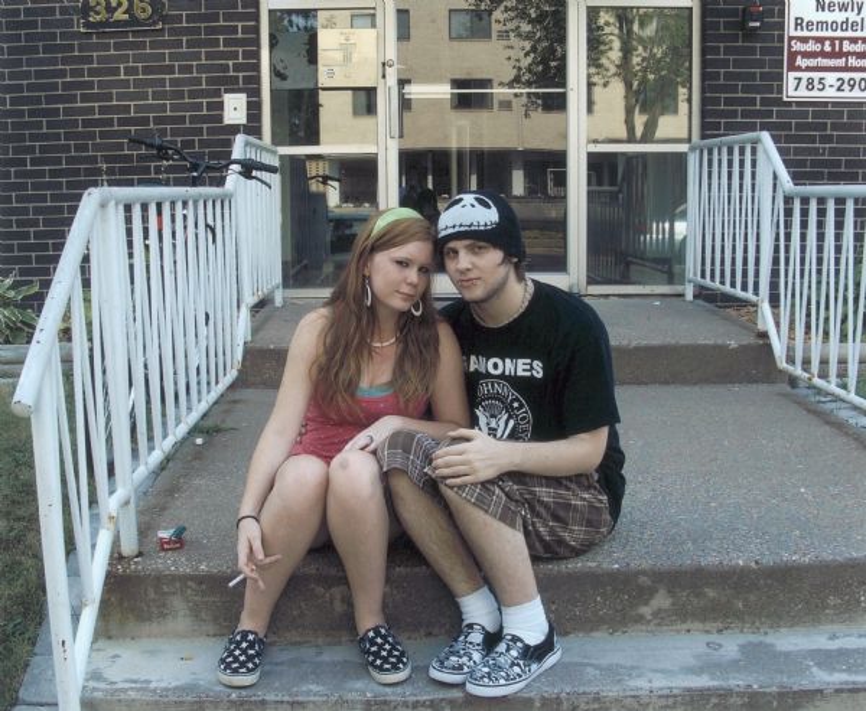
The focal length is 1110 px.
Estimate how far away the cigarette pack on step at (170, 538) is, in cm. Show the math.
Edges: (157, 538), (184, 538)
Actual size ≈ 7.5 cm
Apparent size = 184 − 157 = 27 px
Distance = focal length × actual size / apparent size = 1110 × 7.5 / 27 = 308.3 cm
